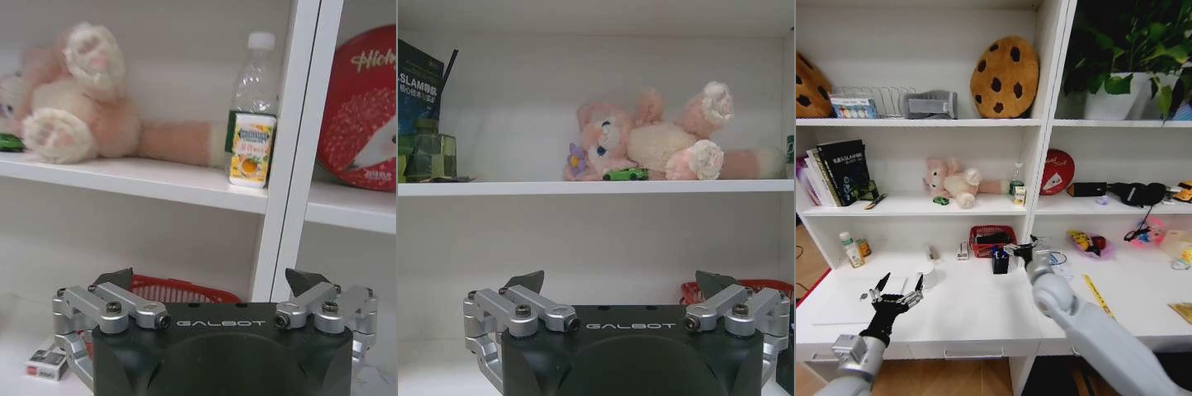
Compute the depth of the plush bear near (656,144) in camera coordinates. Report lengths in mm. 601mm
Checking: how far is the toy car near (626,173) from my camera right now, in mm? 555mm
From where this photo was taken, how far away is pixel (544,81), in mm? 709mm
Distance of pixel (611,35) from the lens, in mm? 708mm
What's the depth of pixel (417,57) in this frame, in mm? 623mm
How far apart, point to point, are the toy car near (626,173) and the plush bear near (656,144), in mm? 94mm
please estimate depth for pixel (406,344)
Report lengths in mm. 704mm
